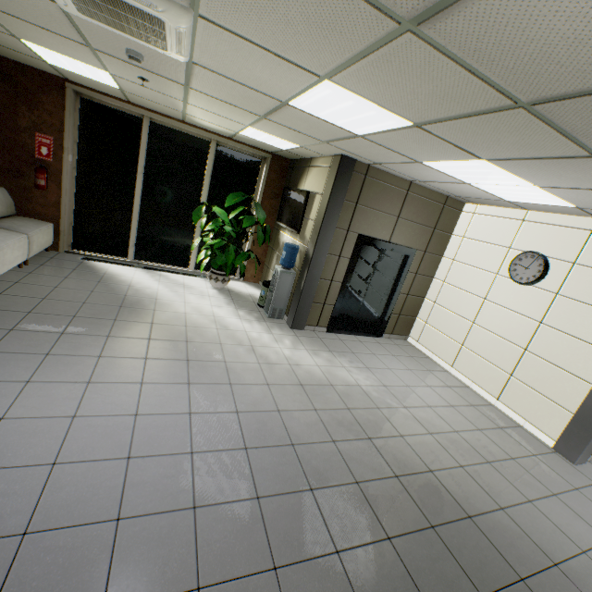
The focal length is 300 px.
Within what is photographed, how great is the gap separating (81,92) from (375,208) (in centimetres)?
601

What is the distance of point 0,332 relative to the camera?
3.46 metres

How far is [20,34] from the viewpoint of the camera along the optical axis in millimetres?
3535

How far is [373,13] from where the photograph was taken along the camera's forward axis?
148cm

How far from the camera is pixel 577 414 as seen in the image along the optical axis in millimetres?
4172

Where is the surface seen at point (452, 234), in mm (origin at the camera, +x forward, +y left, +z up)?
(6438, -3410, 1338)

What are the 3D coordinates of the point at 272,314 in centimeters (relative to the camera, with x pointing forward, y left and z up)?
(605, 48, -39)

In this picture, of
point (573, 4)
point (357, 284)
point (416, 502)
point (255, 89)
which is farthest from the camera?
point (357, 284)

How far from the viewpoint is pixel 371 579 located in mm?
2102

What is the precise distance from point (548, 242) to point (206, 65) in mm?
5488

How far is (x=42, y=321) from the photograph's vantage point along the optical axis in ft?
12.7

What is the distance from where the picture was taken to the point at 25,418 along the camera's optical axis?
2.53m

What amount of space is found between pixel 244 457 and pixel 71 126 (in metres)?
6.84

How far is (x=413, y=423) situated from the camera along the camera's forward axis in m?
4.02

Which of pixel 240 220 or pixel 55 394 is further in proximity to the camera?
pixel 240 220

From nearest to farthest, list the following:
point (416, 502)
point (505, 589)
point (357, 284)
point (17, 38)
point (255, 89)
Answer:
point (505, 589) → point (416, 502) → point (255, 89) → point (17, 38) → point (357, 284)

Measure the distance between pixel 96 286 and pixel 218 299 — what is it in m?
2.19

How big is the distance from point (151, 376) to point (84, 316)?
1.70 m

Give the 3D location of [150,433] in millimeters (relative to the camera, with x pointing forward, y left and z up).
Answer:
(2734, 1346, -1269)

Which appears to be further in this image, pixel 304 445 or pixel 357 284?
pixel 357 284

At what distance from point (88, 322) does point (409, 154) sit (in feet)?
16.1

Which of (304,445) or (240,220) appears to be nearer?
(304,445)

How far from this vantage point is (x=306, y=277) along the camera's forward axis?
219 inches
